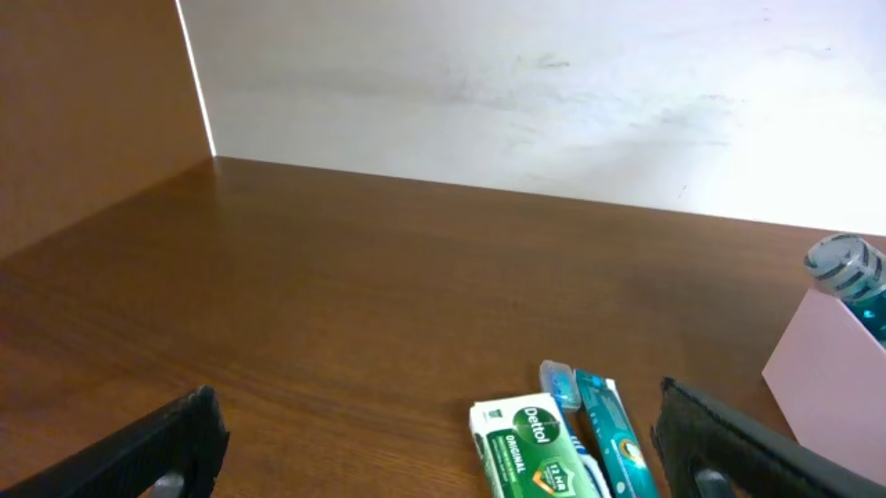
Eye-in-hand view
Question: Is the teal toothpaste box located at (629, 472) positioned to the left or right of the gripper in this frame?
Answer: Right.

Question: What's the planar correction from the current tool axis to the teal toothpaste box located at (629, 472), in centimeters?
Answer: Right by 10.3 centimeters and down by 14.8 centimeters.

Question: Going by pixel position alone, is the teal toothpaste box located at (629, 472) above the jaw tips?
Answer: No.

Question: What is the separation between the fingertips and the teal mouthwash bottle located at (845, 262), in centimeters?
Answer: 28.5 centimeters.

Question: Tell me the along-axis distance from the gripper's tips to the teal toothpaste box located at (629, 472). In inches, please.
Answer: 3.9 inches.

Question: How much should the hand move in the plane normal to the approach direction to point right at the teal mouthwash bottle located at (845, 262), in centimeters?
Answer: Right by 23.2 centimeters and down by 4.7 centimeters.

